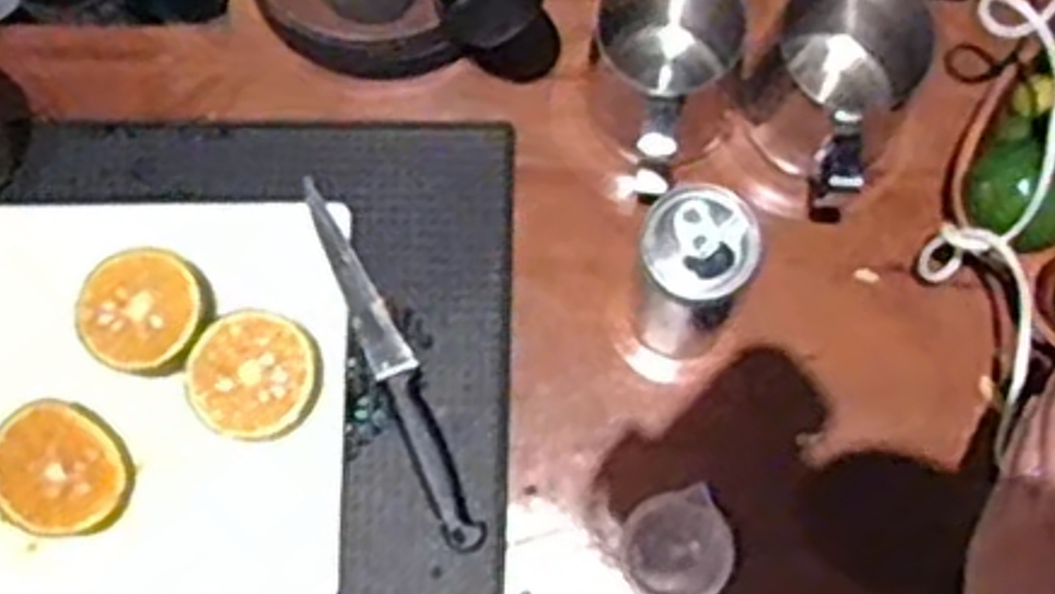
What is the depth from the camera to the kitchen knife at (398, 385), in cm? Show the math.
Edge pixels: (306, 176), (478, 550)
Real size parallel to the image plane ≈ 22.0 cm
Apparent size = sqrt((478 - 306)^2 + (550 - 176)^2) = 412 px
Focal length ≈ 1350 px
Depth = focal length * real size / apparent size = 1350 * 22.0 / 412 = 72.1 cm
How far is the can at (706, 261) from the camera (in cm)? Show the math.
Edge pixels: (691, 184), (691, 358)
Real size parallel to the image plane ≈ 8.6 cm
Apparent size = 358 - 184 = 174 px
Depth = focal length * real size / apparent size = 1350 * 8.6 / 174 = 66.7 cm
